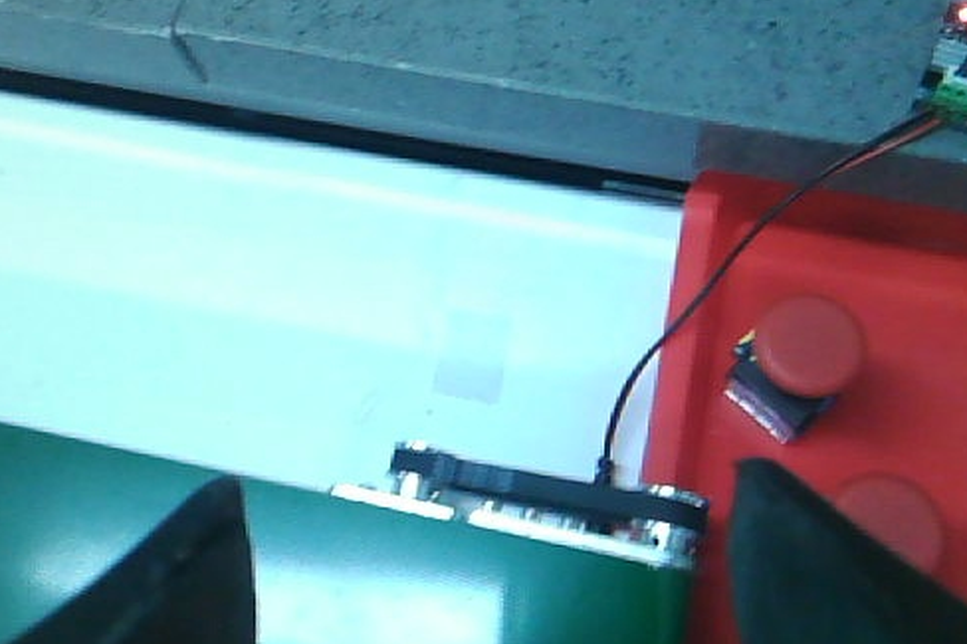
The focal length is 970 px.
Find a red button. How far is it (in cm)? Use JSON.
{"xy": [807, 345], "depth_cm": 34.2}
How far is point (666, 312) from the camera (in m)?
0.399
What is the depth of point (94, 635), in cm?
8.0
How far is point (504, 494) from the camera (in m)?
0.347
